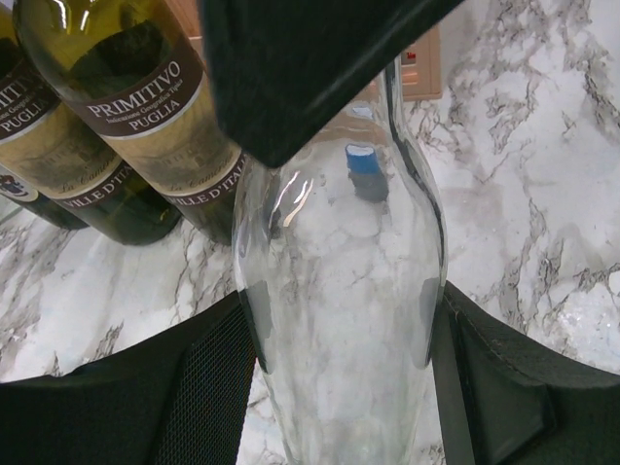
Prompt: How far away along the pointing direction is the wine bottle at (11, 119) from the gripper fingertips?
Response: 12.4 centimeters

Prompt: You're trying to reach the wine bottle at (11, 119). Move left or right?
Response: left

